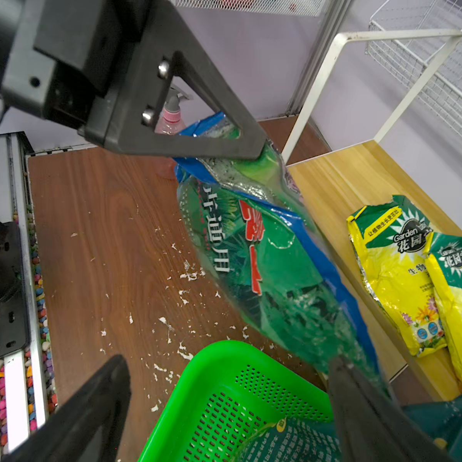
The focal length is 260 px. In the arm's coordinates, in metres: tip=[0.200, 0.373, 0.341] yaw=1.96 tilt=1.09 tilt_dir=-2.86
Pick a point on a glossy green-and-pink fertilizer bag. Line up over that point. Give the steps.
Glossy green-and-pink fertilizer bag: pixel (256, 239)
Going straight down, the gripper lands at: (182, 402)
Error right in the image ≈ 0.019 m
Error up in the image ≈ 0.064 m
Image right, in the arm's axes = (cos(yaw), sin(yaw)) = (cos(1.96), sin(1.96)) = (-0.379, 0.925)
Image up, in the arm's axes = (-sin(yaw), cos(yaw)) = (-0.925, -0.379)
Move = error right * image right + error up * image up = 0.019 * (-0.379, 0.925) + 0.064 * (-0.925, -0.379) = (-0.066, -0.007) m
Target = tip + move = (0.200, 0.373) + (-0.066, -0.007) = (0.134, 0.366) m
Distance to move = sqrt((-0.066)^2 + (-0.007)^2) = 0.066 m
Lined up already (within 0.02 m)? 0.066 >= 0.02, so no
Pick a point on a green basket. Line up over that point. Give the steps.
Green basket: pixel (236, 390)
Going straight down, the gripper lands at: (182, 402)
Error right in the image ≈ 0.082 m
Error up in the image ≈ 0.019 m
Image right, in the arm's axes = (cos(yaw), sin(yaw)) = (cos(1.96), sin(1.96)) = (-0.379, 0.925)
Image up, in the arm's axes = (-sin(yaw), cos(yaw)) = (-0.925, -0.379)
Move = error right * image right + error up * image up = 0.082 * (-0.379, 0.925) + 0.019 * (-0.925, -0.379) = (-0.049, 0.069) m
Target = tip + move = (0.200, 0.373) + (-0.049, 0.069) = (0.151, 0.442) m
Distance to move = sqrt((-0.049)^2 + 0.069^2) = 0.085 m
Lined up already (within 0.02 m)? 0.085 >= 0.02, so no
